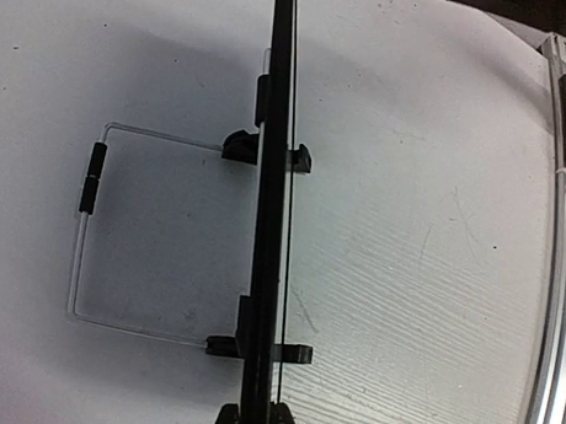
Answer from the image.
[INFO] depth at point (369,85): 42.1 centimetres
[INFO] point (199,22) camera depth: 39.6 centimetres
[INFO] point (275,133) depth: 9.8 centimetres
